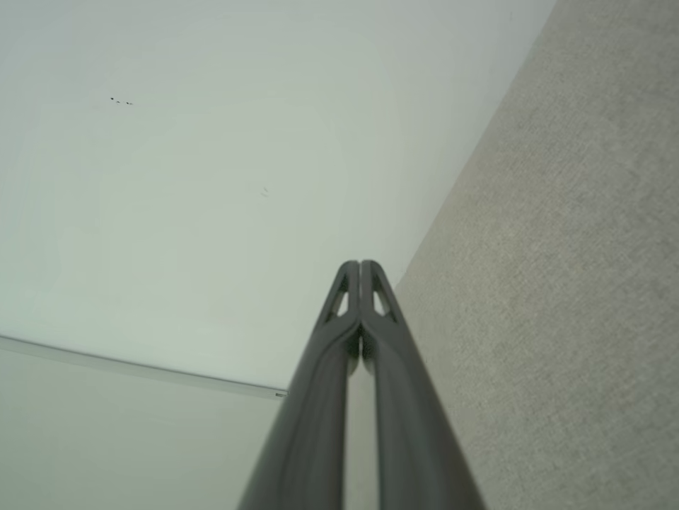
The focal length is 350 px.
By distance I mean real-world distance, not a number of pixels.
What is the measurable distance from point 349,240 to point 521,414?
49.8 centimetres

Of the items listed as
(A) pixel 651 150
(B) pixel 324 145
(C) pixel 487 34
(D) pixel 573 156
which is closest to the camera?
(A) pixel 651 150

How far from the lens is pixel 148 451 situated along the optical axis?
79.4 centimetres

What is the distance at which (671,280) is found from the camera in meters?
0.137

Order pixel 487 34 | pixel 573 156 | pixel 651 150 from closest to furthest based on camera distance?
pixel 651 150
pixel 573 156
pixel 487 34

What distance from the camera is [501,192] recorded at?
0.936ft

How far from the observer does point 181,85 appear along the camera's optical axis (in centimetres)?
53.4

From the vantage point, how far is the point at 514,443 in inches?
7.93

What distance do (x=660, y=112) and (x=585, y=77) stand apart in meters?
0.077

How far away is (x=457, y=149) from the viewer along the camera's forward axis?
55.1 cm

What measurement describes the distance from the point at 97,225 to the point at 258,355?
0.470 metres

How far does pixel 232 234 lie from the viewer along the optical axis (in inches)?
27.12

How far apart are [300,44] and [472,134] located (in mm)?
290

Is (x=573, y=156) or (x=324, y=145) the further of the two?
(x=324, y=145)

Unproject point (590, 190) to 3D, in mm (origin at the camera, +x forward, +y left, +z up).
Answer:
(189, -145, 37)

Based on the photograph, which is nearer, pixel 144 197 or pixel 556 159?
pixel 556 159

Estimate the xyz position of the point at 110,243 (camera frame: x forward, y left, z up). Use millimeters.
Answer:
(728, 472, 25)

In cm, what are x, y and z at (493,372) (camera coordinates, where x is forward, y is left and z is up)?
(23.5, -10.7, -8.1)

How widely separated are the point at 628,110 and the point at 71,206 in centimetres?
84.9

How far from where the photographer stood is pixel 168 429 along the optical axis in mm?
853

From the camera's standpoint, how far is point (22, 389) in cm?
81.2

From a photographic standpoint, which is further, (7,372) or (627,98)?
(7,372)

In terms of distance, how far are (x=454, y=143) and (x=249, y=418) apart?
2.799 feet
